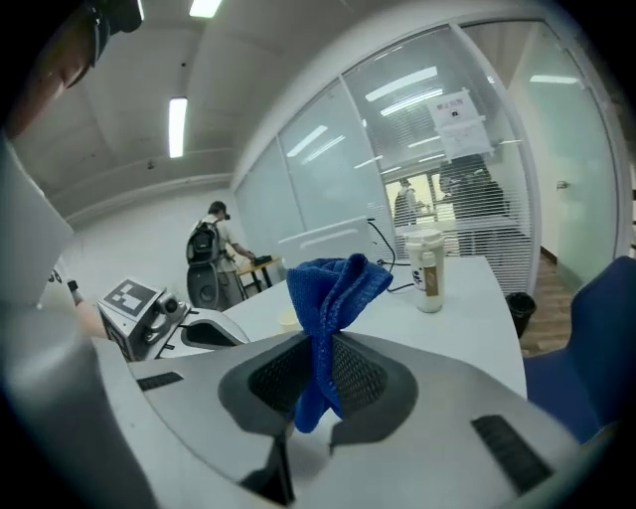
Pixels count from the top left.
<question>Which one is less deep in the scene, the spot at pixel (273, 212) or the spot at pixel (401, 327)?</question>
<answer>spot at pixel (401, 327)</answer>
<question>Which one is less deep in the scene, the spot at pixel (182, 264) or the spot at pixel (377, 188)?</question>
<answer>spot at pixel (377, 188)</answer>
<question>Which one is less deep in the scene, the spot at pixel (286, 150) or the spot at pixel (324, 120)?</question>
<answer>spot at pixel (324, 120)</answer>
